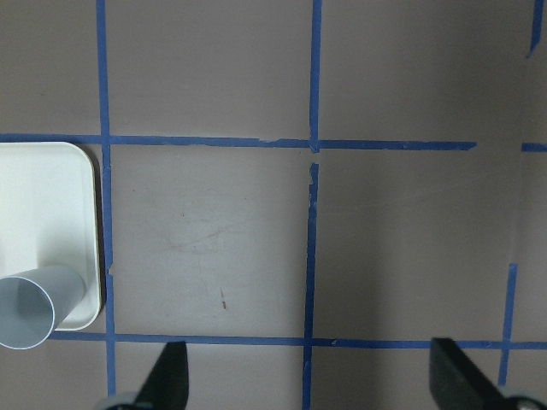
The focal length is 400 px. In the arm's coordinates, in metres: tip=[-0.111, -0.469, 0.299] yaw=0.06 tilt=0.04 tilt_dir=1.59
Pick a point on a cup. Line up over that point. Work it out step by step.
Cup: at (29, 313)
Spot straight below the gripper: (288, 235)
Gap right in the picture ≈ -0.295 m
Gap up in the picture ≈ -0.080 m
Picture right, in the arm's axes = (cos(yaw), sin(yaw)) = (cos(0.06), sin(0.06)) = (0.998, 0.060)
Picture up, in the arm's axes = (-sin(yaw), cos(yaw)) = (-0.060, 0.998)
Move = gap right × picture right + gap up × picture up = -0.295 × (0.998, 0.060) + (-0.080) × (-0.060, 0.998) = (-0.290, -0.098) m
Goal = tip + move = (-0.111, -0.469) + (-0.290, -0.098) = (-0.401, -0.567) m
Distance to move = √((-0.290)² + (-0.098)²) = 0.306 m
Lined up to begin with (within 0.02 m)? 0.306 ≥ 0.02, so no
